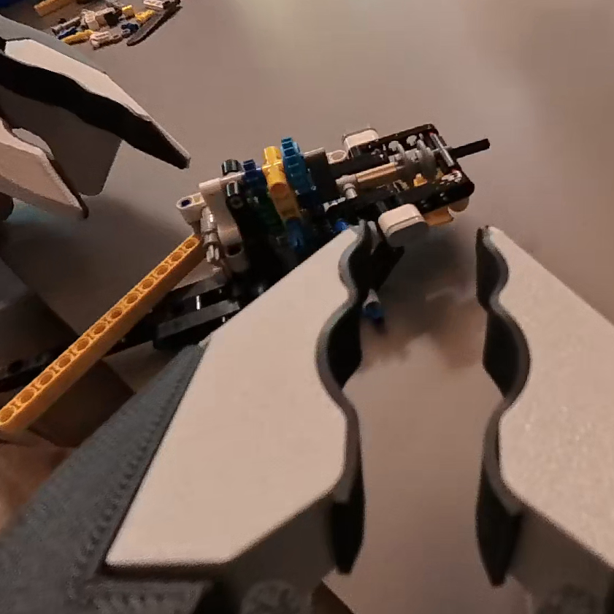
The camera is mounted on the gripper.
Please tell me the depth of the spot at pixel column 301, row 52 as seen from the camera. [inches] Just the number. 15.6
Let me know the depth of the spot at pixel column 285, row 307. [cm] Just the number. 10.5
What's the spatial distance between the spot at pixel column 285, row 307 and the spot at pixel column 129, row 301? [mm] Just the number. 157
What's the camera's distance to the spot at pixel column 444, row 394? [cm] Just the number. 20.2
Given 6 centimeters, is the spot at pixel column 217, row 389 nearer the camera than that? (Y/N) N
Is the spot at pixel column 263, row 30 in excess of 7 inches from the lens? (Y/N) Y
